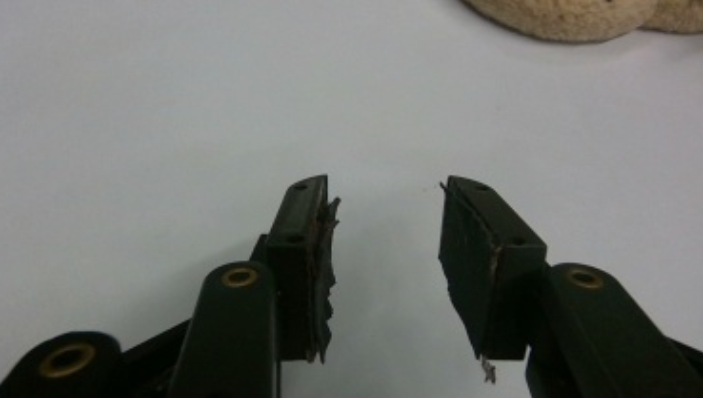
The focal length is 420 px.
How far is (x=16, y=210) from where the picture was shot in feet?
0.50

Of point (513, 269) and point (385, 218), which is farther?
point (385, 218)

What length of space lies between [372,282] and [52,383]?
10.9cm

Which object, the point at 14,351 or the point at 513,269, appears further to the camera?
the point at 14,351

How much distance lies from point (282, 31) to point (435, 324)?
0.17 m

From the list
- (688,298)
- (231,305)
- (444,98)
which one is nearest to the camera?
(231,305)

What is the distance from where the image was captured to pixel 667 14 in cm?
24.7

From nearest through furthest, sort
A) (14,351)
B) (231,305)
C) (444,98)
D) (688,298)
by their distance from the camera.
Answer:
(231,305), (14,351), (688,298), (444,98)

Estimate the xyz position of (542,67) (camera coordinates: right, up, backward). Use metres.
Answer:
(0.105, 0.072, -0.227)

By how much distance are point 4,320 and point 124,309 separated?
3.6 centimetres

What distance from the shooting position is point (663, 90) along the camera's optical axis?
227mm

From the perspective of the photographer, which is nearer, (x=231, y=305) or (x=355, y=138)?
(x=231, y=305)

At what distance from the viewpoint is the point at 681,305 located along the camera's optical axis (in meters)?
0.16

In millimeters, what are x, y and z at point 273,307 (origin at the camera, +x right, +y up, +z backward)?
(-12, -17, -66)

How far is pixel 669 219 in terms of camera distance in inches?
7.08

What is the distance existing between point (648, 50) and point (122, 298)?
303mm

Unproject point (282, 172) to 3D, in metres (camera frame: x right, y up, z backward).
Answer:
(-0.029, 0.011, -0.174)

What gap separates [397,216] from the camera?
168 millimetres

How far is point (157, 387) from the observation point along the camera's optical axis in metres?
0.06

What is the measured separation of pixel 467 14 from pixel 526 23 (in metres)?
0.04

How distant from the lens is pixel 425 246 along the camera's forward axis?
16.1 centimetres

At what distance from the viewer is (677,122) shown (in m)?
0.21

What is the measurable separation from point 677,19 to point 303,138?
24.2 centimetres
